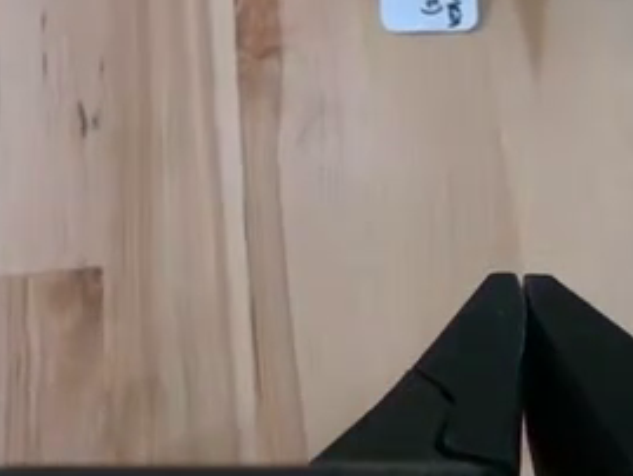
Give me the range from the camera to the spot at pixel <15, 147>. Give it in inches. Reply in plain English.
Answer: Looks like 10.5 inches.
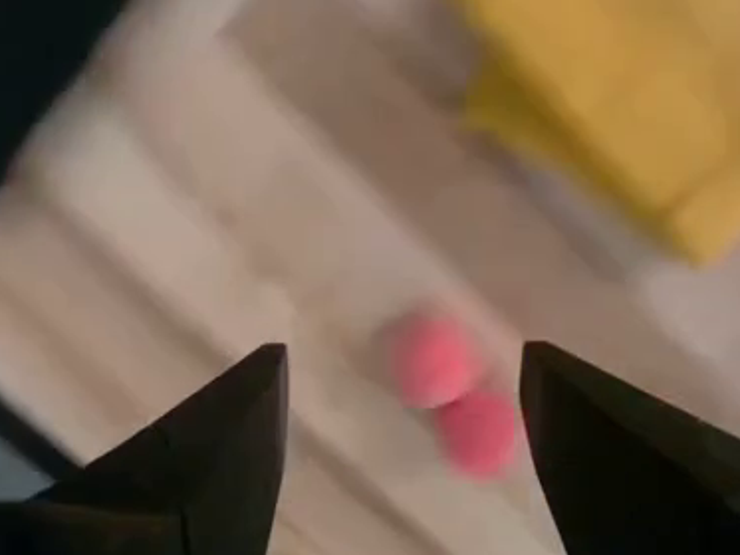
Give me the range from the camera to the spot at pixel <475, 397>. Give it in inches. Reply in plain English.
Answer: Looks like 9.5 inches.
